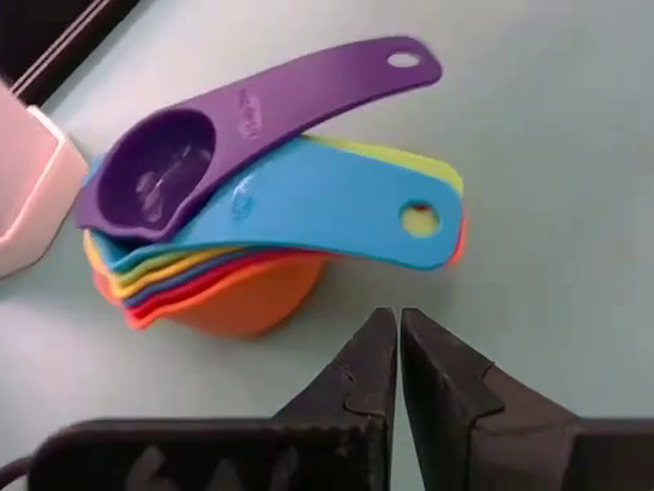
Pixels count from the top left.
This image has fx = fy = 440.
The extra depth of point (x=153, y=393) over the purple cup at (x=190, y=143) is 33 mm.
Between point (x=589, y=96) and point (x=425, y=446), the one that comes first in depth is point (x=425, y=446).
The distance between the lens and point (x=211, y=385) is 191 mm.
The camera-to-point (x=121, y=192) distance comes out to 165 mm.
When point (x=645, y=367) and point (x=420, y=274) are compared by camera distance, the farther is point (x=420, y=274).
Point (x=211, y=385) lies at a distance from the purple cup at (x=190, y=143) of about 100 mm.
